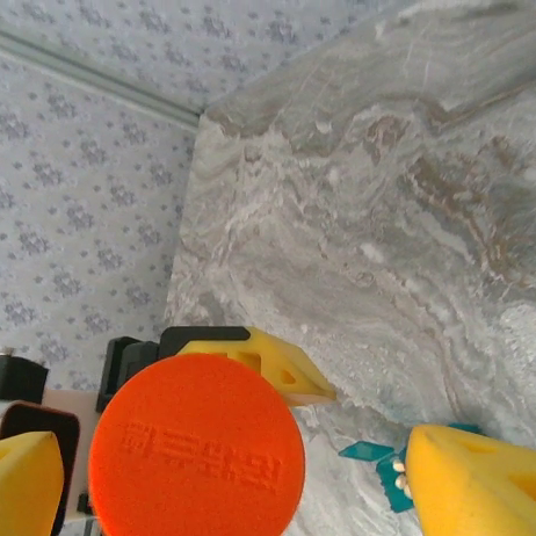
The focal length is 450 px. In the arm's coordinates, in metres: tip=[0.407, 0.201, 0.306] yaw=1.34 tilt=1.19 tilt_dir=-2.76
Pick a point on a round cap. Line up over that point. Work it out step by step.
Round cap: at (197, 461)
Where the gripper would land: (269, 451)
Offset right in the picture ≈ -0.011 m
Offset up in the picture ≈ -0.002 m
Picture right, in the arm's axes = (cos(yaw), sin(yaw)) = (cos(1.34), sin(1.34)) = (0.229, 0.973)
Picture up, in the arm's axes = (-sin(yaw), cos(yaw)) = (-0.973, 0.229)
Move = offset right * picture right + offset up * picture up = -0.011 * (0.229, 0.973) + (-0.002) * (-0.973, 0.229) = (-0.001, -0.011) m
Goal = tip + move = (0.407, 0.201) + (-0.001, -0.011) = (0.406, 0.190) m
Length of the move = sqrt((-0.001)^2 + (-0.011)^2) = 0.011 m
Lined up to begin with (within 0.02 m)? 0.011 < 0.02, so yes
